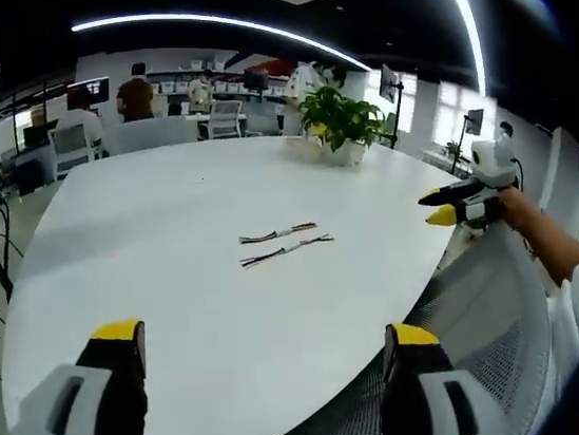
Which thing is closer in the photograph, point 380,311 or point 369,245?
point 380,311

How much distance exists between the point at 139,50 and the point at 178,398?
570.3 centimetres

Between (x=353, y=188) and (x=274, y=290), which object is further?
(x=353, y=188)

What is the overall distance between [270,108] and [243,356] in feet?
10.394

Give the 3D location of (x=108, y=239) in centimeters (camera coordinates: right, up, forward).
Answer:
(-33.5, -4.0, 31.1)

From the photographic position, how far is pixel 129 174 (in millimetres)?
599

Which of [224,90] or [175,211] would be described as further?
[224,90]

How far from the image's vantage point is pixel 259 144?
1.135 metres

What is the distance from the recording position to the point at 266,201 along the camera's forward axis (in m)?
0.521

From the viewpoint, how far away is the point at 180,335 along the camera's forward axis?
0.655 ft

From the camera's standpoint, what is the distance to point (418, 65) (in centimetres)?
344.3

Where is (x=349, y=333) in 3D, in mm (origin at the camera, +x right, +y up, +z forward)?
(75, -138, 236)

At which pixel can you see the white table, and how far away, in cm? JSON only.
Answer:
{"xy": [145, 266], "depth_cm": 27.8}

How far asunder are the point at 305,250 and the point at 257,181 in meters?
0.328

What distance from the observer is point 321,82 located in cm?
164.2

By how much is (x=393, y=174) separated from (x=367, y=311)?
0.835 meters

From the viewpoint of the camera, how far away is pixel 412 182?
892mm

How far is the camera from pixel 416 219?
55.0 cm
